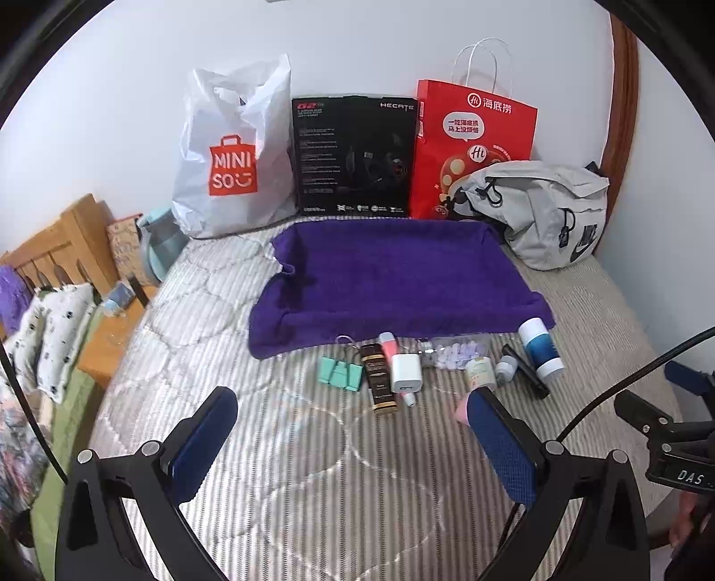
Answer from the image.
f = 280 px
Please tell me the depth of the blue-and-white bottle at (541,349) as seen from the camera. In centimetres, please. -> 26.0 cm
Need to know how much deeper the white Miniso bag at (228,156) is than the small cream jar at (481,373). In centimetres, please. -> 10.5 cm
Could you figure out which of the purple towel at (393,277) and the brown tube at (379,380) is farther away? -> the purple towel
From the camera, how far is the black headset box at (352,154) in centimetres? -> 42.2 cm
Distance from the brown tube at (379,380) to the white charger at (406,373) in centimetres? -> 3.5 cm
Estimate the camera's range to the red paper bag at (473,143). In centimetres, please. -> 37.3 cm
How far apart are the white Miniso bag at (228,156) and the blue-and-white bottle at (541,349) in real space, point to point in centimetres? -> 51.3 cm
